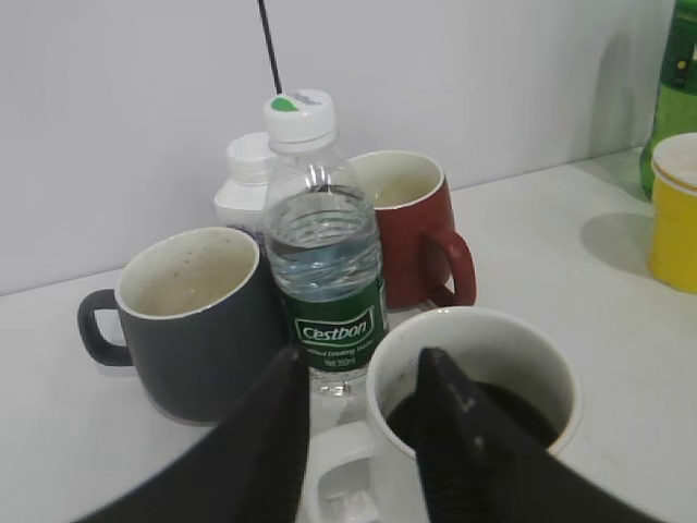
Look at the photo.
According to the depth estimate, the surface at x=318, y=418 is 30.2 centimeters from the camera.
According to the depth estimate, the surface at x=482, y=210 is 44.8 centimeters from the camera.
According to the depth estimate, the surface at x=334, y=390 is 30.6 centimeters from the camera.
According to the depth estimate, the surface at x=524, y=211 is 44.1 centimeters from the camera.
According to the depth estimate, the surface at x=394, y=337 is 23.5 centimeters from the camera.
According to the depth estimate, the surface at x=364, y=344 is 28.7 centimeters from the camera.
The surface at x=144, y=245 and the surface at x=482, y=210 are 28.1 centimeters apart.
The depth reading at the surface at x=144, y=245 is 43.9 centimeters.
